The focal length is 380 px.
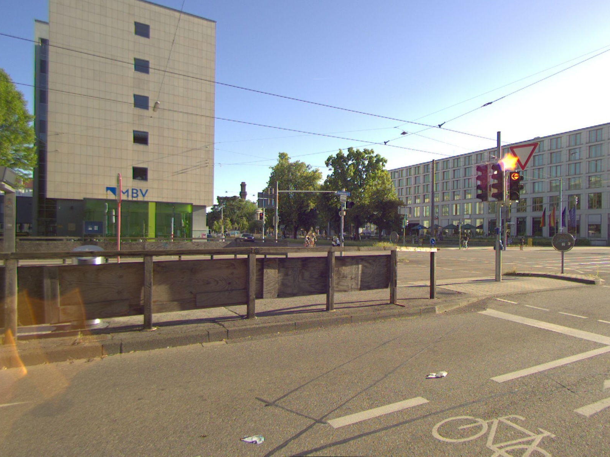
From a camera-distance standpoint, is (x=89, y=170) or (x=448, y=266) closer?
(x=448, y=266)

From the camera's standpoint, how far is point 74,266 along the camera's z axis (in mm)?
4829

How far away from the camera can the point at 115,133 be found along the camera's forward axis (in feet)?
118

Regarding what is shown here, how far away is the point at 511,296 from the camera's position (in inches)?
323

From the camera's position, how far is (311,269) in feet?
20.9

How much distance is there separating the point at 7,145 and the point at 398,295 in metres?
30.6

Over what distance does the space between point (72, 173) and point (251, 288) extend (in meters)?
35.1

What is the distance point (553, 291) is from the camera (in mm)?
8952

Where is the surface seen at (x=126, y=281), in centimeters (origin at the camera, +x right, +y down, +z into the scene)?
(-234, 67, 509)

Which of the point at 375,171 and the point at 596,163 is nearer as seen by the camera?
the point at 375,171

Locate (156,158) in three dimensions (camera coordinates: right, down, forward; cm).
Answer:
(-1436, -654, 3748)

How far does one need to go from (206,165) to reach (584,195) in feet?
244

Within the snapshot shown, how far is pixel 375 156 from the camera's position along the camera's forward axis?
67868 mm

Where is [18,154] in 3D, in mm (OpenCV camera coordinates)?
(-22618, -5677, 31302)

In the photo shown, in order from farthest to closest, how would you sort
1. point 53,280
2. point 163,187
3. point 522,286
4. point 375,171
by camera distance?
point 375,171 > point 163,187 > point 522,286 > point 53,280

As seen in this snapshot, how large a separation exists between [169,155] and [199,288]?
3546cm

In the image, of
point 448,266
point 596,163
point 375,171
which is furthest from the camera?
point 596,163

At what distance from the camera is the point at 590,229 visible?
71.5m

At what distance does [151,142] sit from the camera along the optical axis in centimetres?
3725

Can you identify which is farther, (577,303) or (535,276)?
(535,276)

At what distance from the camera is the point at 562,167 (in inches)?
3007

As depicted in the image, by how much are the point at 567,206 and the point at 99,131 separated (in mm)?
77730

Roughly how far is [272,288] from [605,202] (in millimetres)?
86543
